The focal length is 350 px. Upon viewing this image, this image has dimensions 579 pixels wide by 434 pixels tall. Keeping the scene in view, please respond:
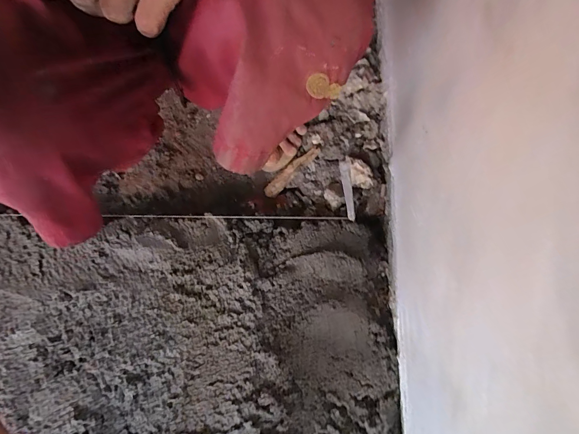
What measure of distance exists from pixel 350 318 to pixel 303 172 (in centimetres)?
24.4

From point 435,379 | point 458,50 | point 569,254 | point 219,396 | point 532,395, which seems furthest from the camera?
point 219,396

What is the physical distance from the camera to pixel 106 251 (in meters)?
0.52

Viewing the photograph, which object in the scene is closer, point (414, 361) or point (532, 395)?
point (532, 395)

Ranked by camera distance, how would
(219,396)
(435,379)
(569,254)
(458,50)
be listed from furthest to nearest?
1. (219,396)
2. (435,379)
3. (458,50)
4. (569,254)

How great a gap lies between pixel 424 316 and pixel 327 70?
272 mm

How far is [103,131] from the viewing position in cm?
29.5

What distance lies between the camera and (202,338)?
494 mm

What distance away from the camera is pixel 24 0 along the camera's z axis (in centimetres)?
25.3

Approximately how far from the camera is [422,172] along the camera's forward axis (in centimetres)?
37.1

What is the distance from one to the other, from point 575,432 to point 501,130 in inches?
6.59

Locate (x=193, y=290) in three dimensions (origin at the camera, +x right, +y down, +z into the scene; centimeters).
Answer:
(-14.0, 10.8, 50.7)

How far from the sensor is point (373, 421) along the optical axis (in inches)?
17.92

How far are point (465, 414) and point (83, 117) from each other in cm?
38.1

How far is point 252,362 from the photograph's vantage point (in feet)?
1.58

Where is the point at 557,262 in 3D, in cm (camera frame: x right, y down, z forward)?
(13.6, 2.3, 17.7)

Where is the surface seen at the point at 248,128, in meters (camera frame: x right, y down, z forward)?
(-0.026, -0.056, 0.219)

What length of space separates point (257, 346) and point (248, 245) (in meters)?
0.14

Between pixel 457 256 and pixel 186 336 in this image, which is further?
pixel 186 336

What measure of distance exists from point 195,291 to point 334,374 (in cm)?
23.0

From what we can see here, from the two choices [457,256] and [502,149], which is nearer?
[502,149]

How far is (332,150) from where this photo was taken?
0.57 m

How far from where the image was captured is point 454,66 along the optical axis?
0.29 meters
